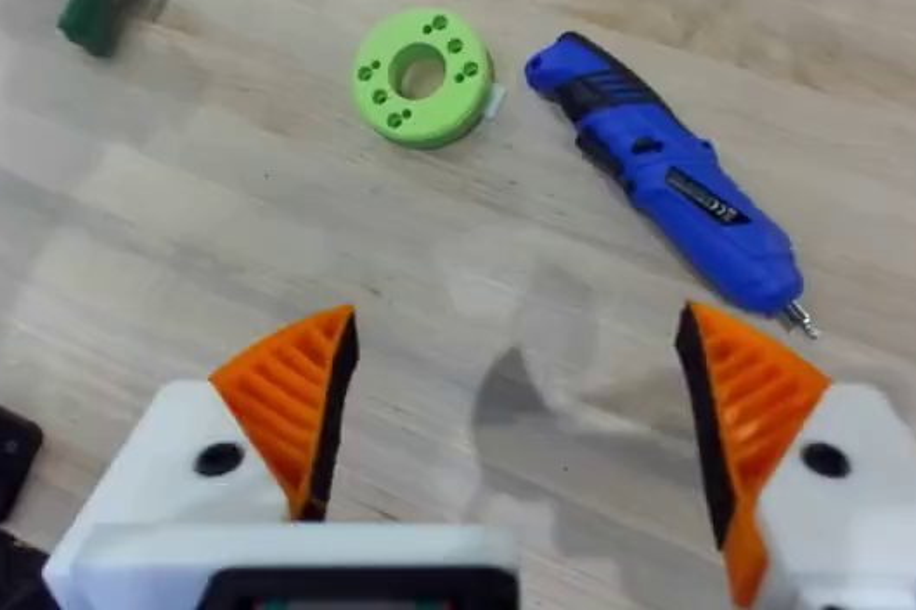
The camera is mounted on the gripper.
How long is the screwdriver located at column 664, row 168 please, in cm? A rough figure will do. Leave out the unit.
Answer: 22
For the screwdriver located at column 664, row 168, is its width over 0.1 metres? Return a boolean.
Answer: False
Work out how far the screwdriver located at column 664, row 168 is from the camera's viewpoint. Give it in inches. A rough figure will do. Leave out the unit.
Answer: 14
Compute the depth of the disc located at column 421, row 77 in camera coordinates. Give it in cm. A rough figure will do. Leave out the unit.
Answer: 42
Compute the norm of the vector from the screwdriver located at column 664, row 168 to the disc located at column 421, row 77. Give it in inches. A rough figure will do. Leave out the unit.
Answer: 7
